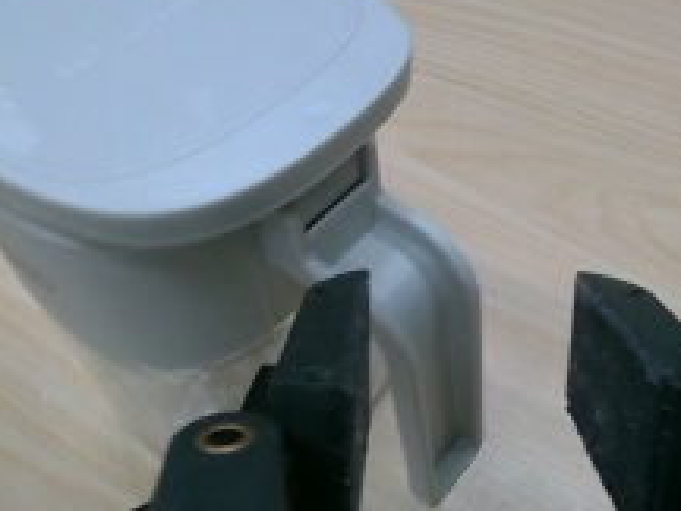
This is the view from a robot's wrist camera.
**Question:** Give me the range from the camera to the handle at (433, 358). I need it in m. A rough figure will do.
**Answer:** 0.14 m.

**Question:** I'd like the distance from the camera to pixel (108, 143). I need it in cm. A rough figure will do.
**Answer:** 11 cm.

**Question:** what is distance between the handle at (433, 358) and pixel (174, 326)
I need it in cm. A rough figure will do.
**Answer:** 5 cm.

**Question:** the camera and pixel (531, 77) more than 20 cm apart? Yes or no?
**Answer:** Yes.

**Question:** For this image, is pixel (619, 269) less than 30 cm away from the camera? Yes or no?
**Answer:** Yes.

